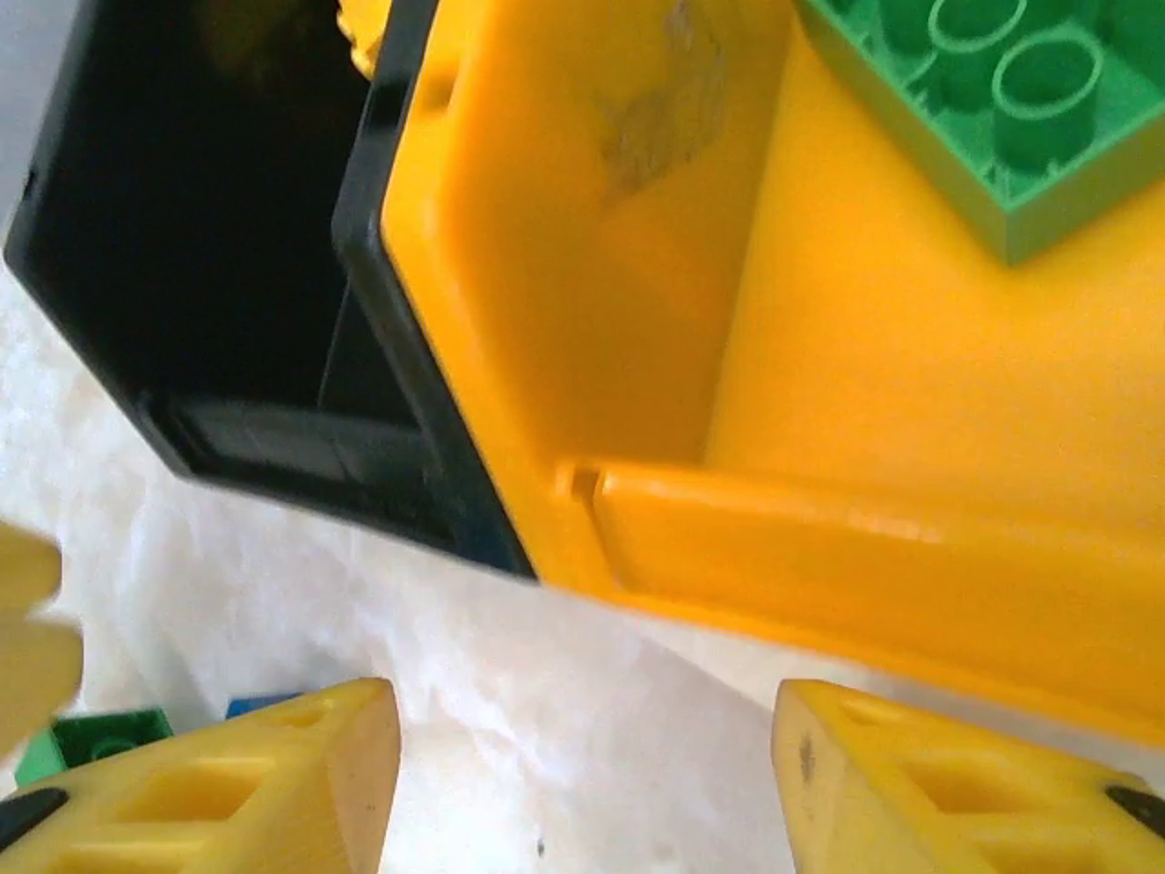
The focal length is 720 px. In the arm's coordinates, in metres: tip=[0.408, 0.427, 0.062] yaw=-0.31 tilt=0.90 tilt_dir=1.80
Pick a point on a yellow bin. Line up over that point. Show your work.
Yellow bin: pixel (856, 548)
Spot straight below the gripper: (722, 697)
Offset right in the picture ≈ 0.035 m
Offset up in the picture ≈ 0.020 m
Picture right, in the arm's axes = (cos(yaw), sin(yaw)) = (cos(-0.31), sin(-0.31)) = (0.952, -0.305)
Picture up, in the arm's axes = (-sin(yaw), cos(yaw)) = (0.305, 0.952)
Move = offset right * picture right + offset up * picture up = 0.035 * (0.952, -0.305) + 0.020 * (0.305, 0.952) = (0.039, 0.008) m
New position = tip + move = (0.408, 0.427) + (0.039, 0.008) = (0.447, 0.435) m
Distance to move = sqrt(0.039^2 + 0.008^2) = 0.040 m
Lined up before moving (within 0.02 m)? 0.040 >= 0.02, so no
